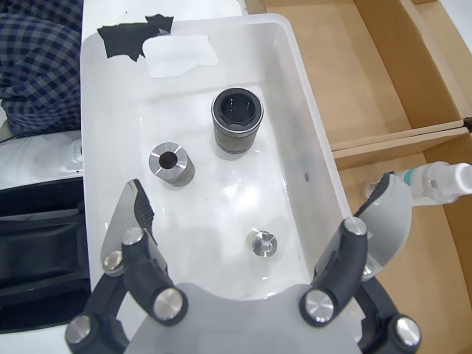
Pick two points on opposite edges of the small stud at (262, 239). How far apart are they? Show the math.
True span ≈ 2.5 cm
Endpoints: (259, 256), (264, 230)
Span in pixels = √((264 - 259)² + (256 - 230)²) = 26 px
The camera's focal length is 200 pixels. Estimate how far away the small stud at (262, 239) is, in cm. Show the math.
Depth = focal length × true span / span in pixels = 200 × 2.5 / 26 = 19.2 cm
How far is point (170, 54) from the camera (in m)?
0.21
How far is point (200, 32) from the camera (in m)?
0.19
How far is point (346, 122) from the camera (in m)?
0.28
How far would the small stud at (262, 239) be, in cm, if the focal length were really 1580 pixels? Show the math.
Depth = focal length × true span / span in pixels = 1580 × 2.5 / 26 = 151.9 cm
